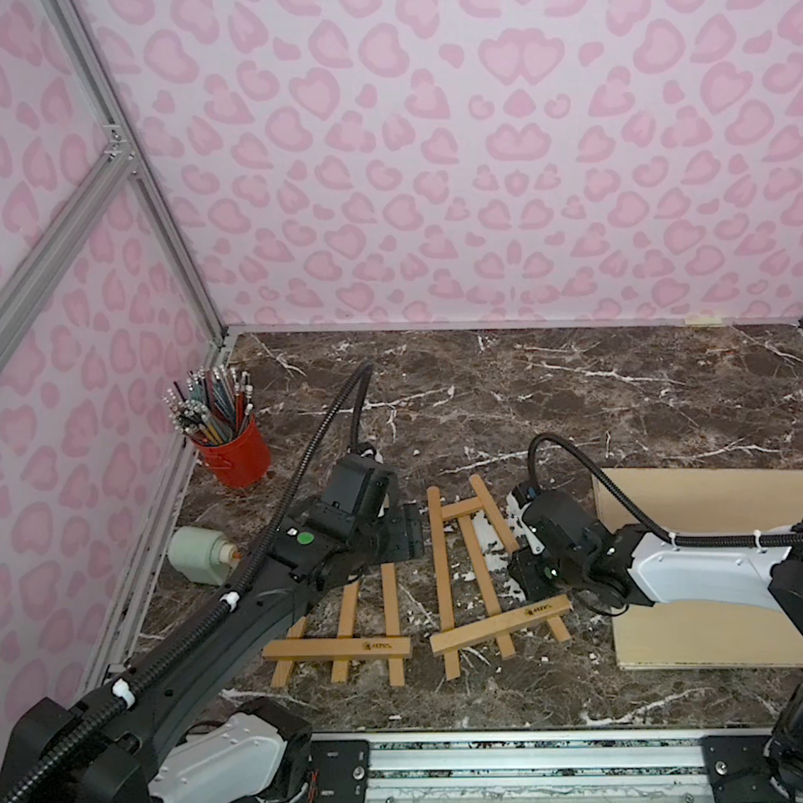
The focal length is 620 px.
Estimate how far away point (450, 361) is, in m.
1.184
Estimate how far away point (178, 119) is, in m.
0.949
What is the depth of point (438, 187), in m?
1.048
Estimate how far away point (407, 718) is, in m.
0.794
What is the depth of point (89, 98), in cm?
88.4
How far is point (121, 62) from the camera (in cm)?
88.2
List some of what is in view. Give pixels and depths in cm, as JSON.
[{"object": "aluminium base rail", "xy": [521, 779], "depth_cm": 76.2}, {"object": "red metal bucket", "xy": [240, 463], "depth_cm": 96.1}, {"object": "white glue bottle", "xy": [193, 552], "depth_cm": 83.8}, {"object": "coloured pencils bundle", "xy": [213, 405], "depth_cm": 97.3}]
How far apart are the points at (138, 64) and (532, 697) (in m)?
1.025
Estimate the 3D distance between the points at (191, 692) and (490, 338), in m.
0.857
